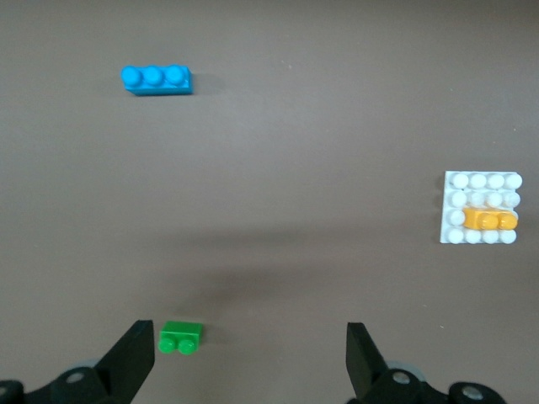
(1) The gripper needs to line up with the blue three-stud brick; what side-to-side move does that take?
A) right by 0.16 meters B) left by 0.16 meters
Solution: B)
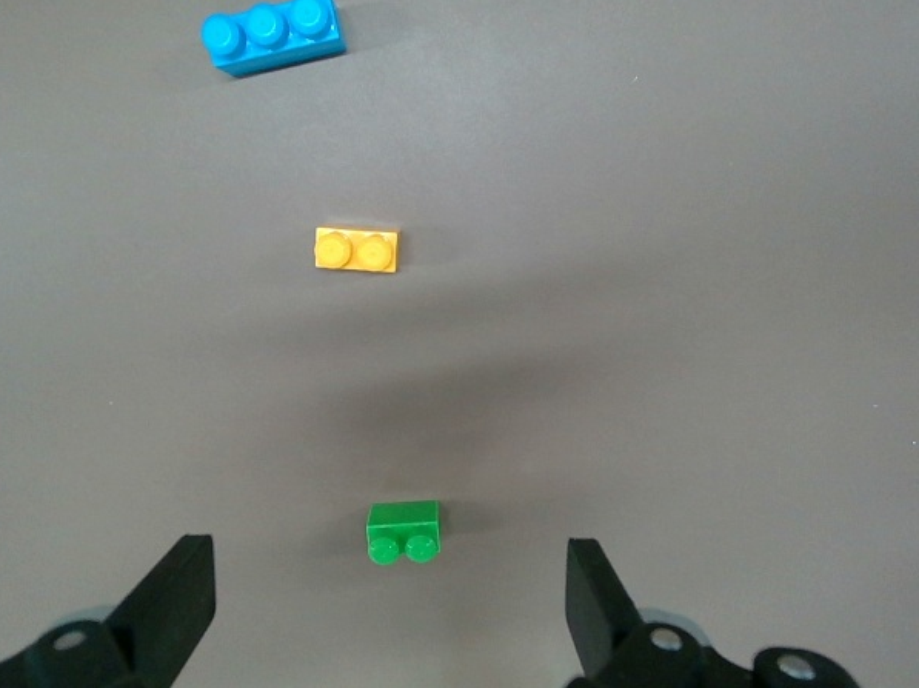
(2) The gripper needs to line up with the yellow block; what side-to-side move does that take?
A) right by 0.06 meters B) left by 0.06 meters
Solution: B)
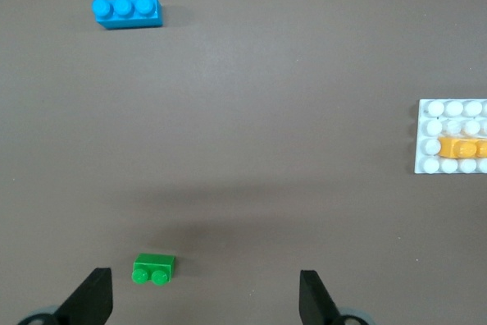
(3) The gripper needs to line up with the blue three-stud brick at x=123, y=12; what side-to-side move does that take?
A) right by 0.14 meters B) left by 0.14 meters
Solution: B)
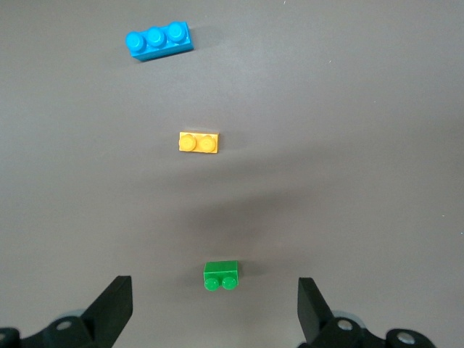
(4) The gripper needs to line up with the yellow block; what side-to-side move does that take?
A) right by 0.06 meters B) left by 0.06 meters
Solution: B)
